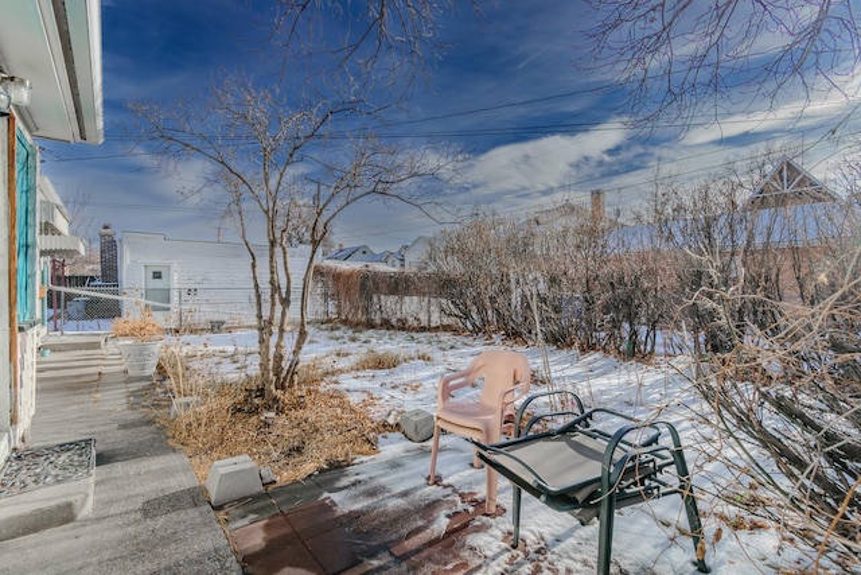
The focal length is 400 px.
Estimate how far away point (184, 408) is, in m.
3.576
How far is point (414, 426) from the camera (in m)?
3.408
